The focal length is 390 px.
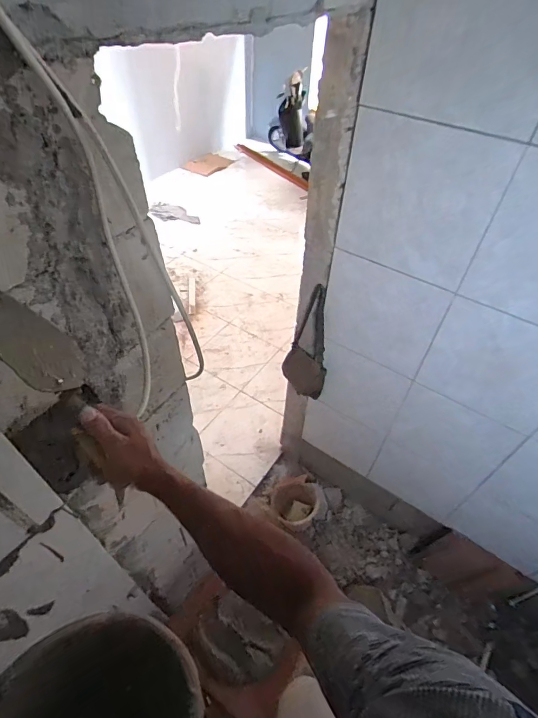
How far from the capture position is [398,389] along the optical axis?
4.938 feet

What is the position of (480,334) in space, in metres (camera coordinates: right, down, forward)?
(0.649, -0.075, 1.174)

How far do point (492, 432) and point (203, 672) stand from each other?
124.4 cm

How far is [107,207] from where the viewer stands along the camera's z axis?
494 mm

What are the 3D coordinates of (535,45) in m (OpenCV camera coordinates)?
(0.474, -0.558, 0.683)

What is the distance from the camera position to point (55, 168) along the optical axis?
42.8cm

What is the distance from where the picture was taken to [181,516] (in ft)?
1.541

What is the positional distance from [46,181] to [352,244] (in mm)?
972

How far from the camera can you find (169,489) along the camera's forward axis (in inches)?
18.32

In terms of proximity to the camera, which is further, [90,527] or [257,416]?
[257,416]

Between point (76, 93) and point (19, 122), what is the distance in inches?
2.82

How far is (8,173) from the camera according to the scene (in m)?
0.394

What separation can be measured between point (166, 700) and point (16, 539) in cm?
33.0

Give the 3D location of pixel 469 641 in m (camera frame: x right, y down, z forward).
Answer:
(1.110, 1.564, 2.120)

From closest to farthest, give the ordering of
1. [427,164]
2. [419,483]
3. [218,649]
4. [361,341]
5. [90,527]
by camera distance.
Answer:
[90,527] < [427,164] < [218,649] < [361,341] < [419,483]

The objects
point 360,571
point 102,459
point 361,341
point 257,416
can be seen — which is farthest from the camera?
point 257,416

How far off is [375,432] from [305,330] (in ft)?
1.966

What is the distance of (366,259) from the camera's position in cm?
123.8

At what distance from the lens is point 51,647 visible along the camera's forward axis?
0.493 m

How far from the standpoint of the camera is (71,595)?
82.5 centimetres

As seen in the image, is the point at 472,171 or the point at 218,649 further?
the point at 218,649

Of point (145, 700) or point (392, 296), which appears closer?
point (145, 700)

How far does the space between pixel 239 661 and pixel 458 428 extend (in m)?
1.084
